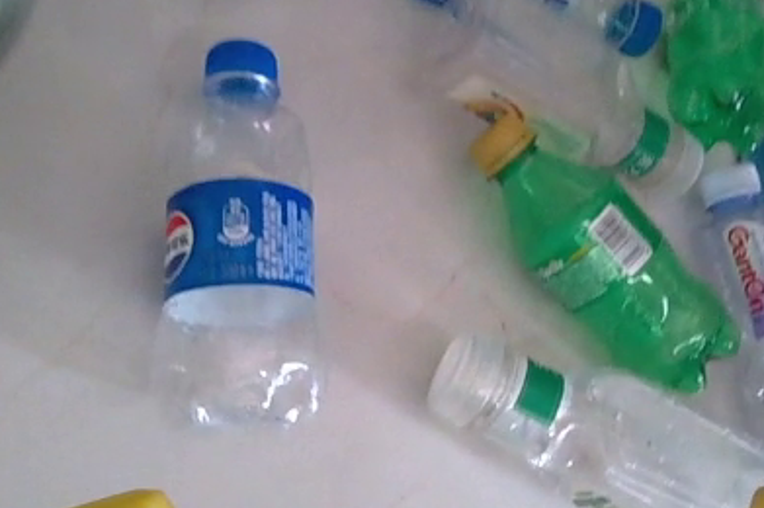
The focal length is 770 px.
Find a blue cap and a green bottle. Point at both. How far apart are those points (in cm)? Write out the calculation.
Blue cap: pixel (636, 24), depth ≈ 42.9 cm
Green bottle: pixel (585, 239), depth ≈ 34.6 cm
Offset across the image ≈ 12.8 cm
Depth offset = 42.9 - 34.6 = 8.3 cm
Distance = √(offset across the image² + depth offset²) = √(12.8² + 8.3²) = 15.3 cm
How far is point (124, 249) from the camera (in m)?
0.309
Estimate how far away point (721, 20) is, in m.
0.445
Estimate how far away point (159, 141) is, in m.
0.329
